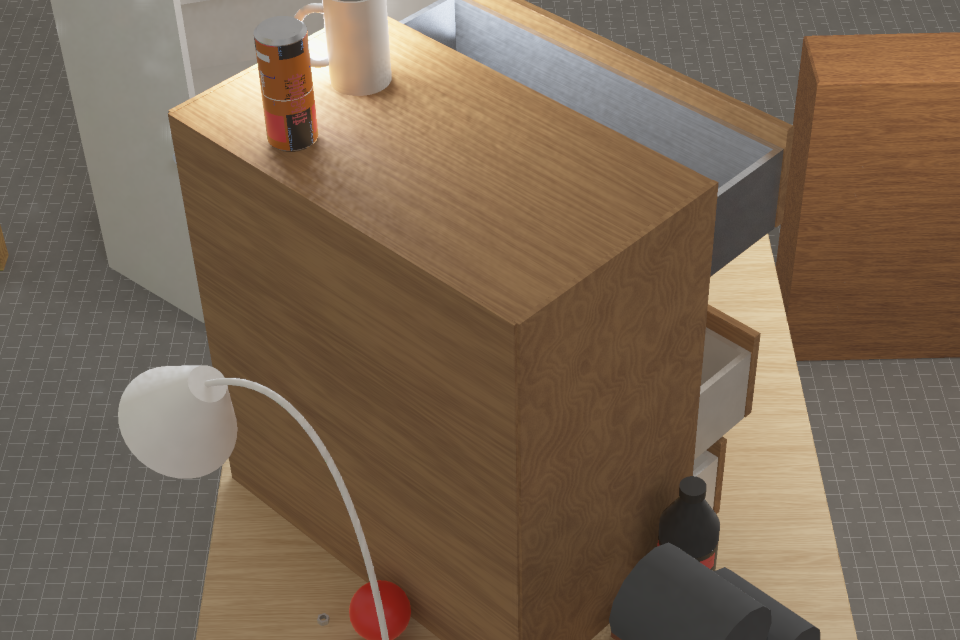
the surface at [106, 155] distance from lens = 3.24 m.
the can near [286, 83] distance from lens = 1.65 m.
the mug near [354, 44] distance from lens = 1.74 m.
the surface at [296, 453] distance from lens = 1.96 m.
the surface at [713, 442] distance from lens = 1.96 m.
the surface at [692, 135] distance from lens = 1.83 m.
